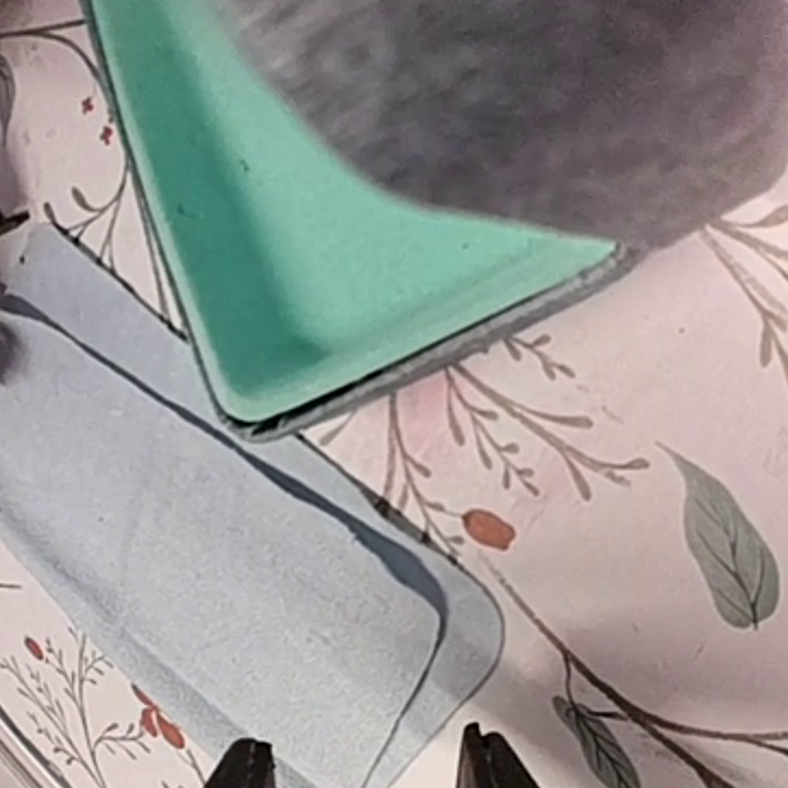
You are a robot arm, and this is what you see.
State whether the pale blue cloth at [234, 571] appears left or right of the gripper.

My answer: left.

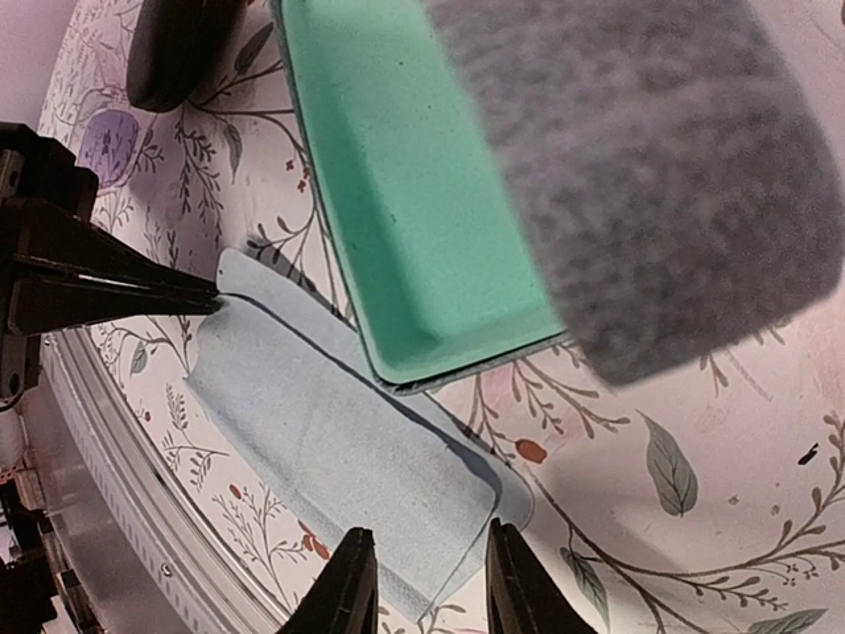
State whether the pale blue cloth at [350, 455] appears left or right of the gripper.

My answer: left.

